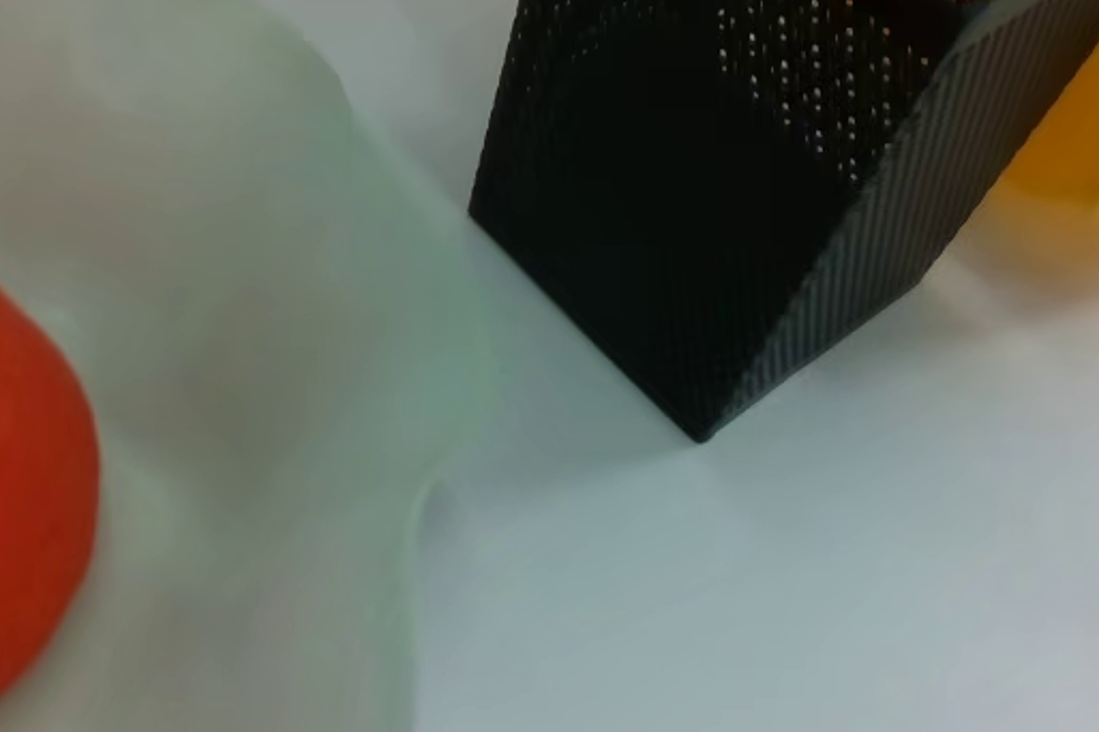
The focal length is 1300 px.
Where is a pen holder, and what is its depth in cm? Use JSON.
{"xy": [791, 43], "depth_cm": 19.0}
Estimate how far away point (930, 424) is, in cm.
26.8
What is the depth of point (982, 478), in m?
0.26
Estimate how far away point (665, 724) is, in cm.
22.5
